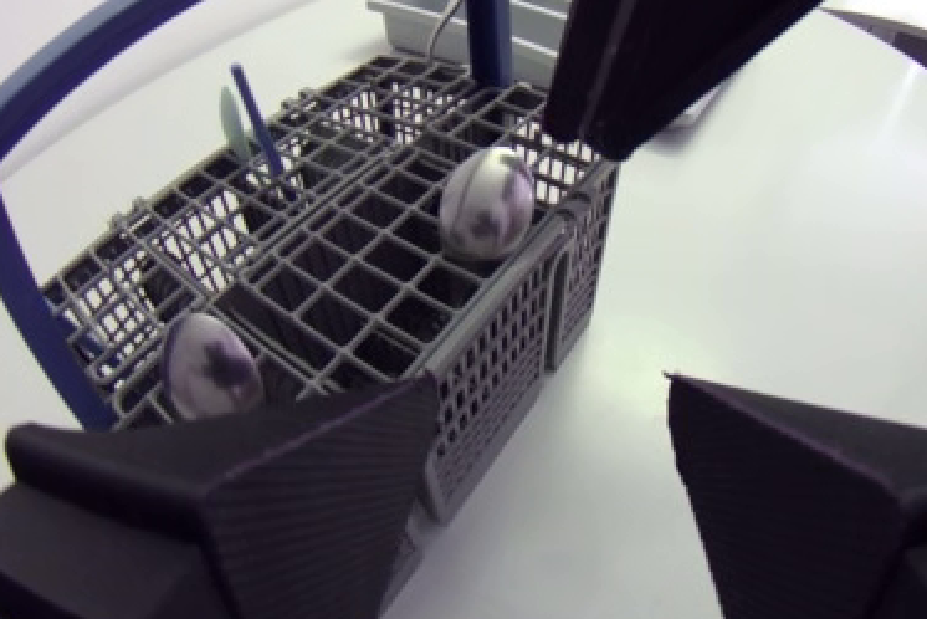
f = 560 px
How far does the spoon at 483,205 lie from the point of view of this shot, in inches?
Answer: 7 in or so.
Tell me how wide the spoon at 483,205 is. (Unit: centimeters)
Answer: 3 cm, roughly.
